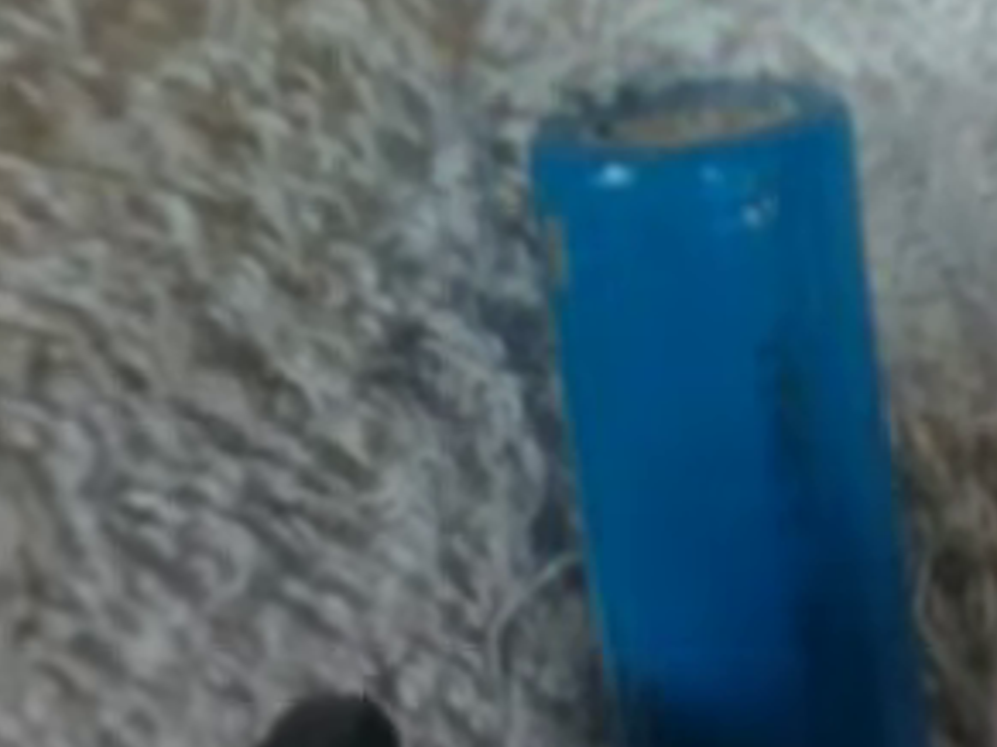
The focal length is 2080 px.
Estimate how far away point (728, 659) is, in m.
0.114
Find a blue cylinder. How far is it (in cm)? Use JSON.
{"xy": [700, 203], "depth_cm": 10.6}
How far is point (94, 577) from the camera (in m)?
0.130
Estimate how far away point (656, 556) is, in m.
0.114
